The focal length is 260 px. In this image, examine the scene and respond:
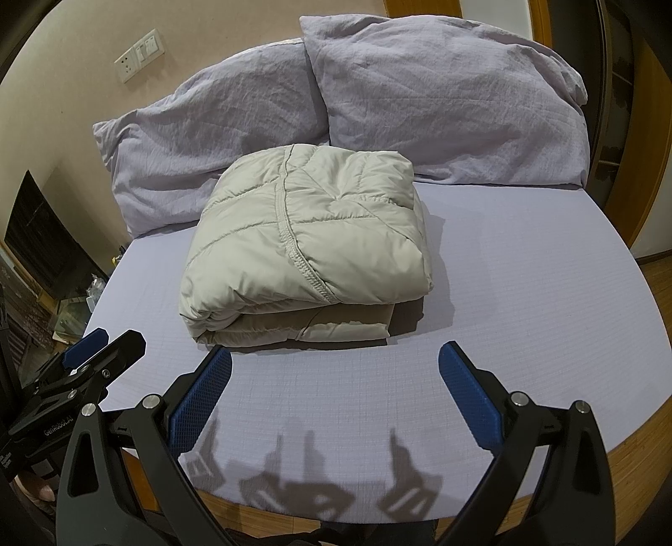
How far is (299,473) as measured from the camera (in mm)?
192

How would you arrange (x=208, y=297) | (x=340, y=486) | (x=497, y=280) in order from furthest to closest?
(x=497, y=280) → (x=208, y=297) → (x=340, y=486)

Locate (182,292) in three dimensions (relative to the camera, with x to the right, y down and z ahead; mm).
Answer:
(-181, 20, 271)

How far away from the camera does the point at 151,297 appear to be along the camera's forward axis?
1.391 ft

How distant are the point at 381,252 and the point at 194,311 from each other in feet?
0.68

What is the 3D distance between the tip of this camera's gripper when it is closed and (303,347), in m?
0.17

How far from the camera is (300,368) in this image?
27.0 centimetres

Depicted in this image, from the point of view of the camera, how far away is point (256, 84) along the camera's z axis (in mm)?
374

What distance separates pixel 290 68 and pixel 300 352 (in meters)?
0.49

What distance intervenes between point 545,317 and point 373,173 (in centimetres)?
26.9

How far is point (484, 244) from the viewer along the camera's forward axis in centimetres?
32.0

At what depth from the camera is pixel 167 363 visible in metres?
0.31

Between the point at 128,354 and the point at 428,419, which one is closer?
the point at 128,354

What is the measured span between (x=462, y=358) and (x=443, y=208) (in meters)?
0.36

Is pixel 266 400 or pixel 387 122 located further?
pixel 387 122

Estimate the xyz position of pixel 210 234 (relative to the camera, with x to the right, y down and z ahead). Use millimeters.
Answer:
(-147, -49, 281)

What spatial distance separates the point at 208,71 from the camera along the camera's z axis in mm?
350

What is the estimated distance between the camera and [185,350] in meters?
0.32

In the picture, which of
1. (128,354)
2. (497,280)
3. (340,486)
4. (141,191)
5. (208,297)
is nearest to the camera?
(128,354)

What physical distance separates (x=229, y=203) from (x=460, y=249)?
316mm

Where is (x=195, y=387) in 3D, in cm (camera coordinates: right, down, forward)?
(-4.8, 3.8, 7.4)

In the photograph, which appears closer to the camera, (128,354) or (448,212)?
(128,354)

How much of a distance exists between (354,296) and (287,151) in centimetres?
24.8

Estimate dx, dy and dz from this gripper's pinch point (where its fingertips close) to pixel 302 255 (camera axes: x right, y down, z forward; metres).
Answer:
(-0.028, -0.054, 0.094)

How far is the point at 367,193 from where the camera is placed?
263mm

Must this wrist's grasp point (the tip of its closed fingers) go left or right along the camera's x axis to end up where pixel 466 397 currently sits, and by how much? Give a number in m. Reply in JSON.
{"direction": "right", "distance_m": 0.046}

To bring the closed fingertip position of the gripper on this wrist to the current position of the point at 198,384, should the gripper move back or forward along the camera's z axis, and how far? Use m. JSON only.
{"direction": "back", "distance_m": 0.053}
